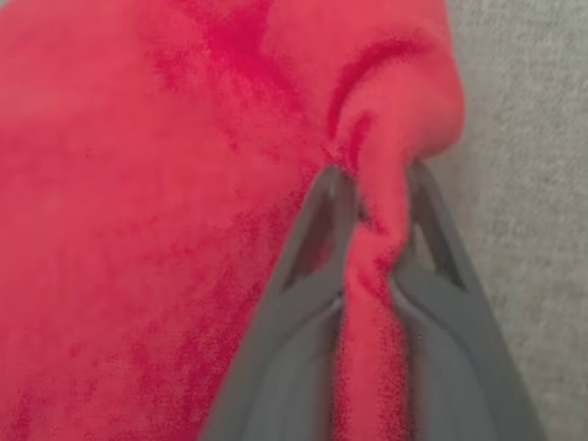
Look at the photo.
**I'd like the distance from the camera to pixel [481, 154].
[A] 33.8 cm [B] 13.6 cm [C] 8.6 cm [D] 21.5 cm**
B

**Range to pixel [521, 150]?
[A] 6.5 cm [B] 13.4 cm**
B

**Less than 30 cm between the lens and pixel [532, 63]?
[A] Yes [B] No**
A

**Pixel [532, 63] from pixel [481, 154], distance?
[A] 2.8 cm [B] 1.3 cm [C] 0.6 cm**
A

**Would you say pixel [484, 102] sits under 30 cm away from the camera?
[A] No [B] Yes**
B

